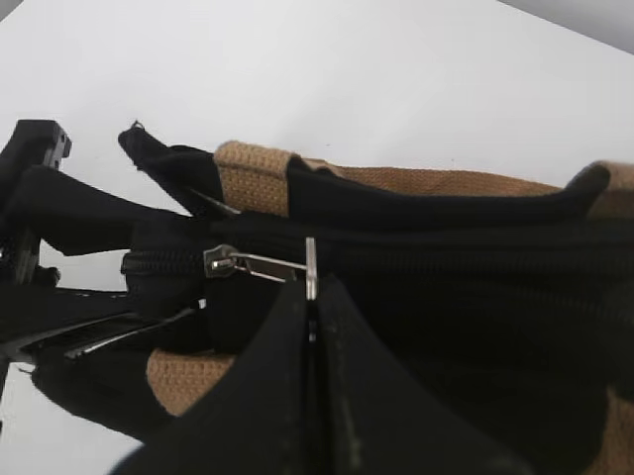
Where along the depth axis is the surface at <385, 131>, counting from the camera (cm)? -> About 38.1 centimeters.
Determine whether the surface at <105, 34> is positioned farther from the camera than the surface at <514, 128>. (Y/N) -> Y.
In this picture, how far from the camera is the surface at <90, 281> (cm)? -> About 39.8 centimeters.
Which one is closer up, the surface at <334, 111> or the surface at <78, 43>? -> The surface at <334, 111>.
